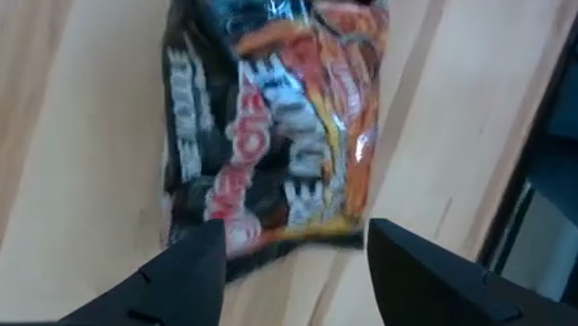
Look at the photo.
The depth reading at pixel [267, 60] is 6.5 inches.
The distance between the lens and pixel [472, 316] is 2.6 inches.
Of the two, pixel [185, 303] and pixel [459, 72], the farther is pixel [459, 72].
